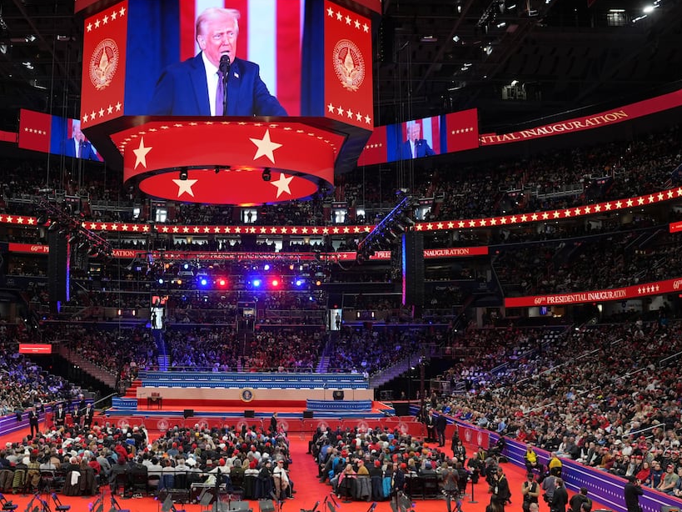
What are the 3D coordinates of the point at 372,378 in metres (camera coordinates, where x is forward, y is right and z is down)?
(45.26, 1.78, 7.31)

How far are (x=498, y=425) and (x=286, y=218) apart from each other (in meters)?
25.7

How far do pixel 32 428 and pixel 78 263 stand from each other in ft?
28.8

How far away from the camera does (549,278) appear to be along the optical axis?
44.7m

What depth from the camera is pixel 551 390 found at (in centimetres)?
3259

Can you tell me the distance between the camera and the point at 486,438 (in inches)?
1122

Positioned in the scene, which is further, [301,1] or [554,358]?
[554,358]

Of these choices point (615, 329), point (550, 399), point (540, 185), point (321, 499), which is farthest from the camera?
point (540, 185)

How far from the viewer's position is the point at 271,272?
47.3m

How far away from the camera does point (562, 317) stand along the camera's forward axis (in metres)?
45.8

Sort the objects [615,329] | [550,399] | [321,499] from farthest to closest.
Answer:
[615,329] > [550,399] > [321,499]

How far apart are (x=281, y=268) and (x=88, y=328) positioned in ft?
43.4

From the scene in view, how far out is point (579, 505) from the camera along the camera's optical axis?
1405cm

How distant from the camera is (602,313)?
4329 cm

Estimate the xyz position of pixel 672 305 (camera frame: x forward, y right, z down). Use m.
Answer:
(39.73, 16.24, 2.44)

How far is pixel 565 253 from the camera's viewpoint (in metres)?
47.0

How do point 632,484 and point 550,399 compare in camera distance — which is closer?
point 632,484

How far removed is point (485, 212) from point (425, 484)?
88.4 ft

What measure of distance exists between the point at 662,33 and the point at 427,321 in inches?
848

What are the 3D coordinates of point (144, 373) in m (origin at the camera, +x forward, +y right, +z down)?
(41.99, -11.31, 6.80)

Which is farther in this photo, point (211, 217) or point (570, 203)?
point (211, 217)

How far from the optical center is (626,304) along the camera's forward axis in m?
43.4

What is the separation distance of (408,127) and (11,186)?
2523 centimetres
